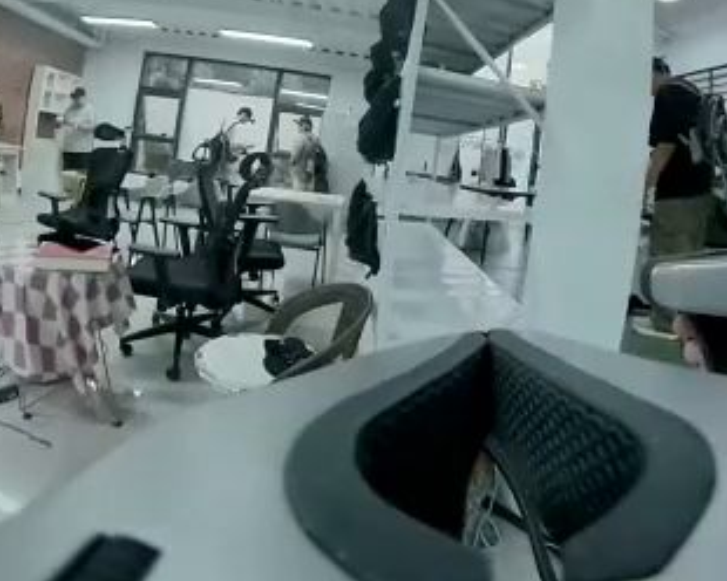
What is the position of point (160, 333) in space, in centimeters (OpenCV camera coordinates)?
(-106.7, 27.1, 195.6)

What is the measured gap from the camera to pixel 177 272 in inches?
70.51

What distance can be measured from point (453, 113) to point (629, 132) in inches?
37.86

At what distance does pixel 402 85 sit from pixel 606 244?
751 mm

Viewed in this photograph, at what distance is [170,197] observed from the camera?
295.6 cm

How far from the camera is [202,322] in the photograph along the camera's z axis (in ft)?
7.058

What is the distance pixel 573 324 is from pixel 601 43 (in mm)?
801

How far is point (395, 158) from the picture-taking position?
960mm

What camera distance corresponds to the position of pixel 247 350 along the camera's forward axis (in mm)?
1352

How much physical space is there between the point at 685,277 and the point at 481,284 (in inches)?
60.93

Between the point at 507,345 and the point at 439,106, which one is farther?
the point at 439,106

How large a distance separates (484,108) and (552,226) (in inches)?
27.56

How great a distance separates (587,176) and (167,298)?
1.833 meters

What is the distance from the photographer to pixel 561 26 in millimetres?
754

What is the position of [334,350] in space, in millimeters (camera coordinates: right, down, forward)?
(-86, 174, 1113)

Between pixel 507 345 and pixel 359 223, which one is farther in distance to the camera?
pixel 359 223

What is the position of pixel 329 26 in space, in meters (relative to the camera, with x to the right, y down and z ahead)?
(-0.540, -2.742, 3.209)

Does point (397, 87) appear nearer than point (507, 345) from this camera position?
No

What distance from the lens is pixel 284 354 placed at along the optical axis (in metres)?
1.357

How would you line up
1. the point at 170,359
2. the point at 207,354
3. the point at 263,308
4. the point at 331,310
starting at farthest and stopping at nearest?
the point at 263,308, the point at 170,359, the point at 331,310, the point at 207,354

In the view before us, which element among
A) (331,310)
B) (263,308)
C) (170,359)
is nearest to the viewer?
(331,310)

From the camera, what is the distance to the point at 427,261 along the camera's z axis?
1.951 meters

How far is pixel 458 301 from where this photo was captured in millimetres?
1451
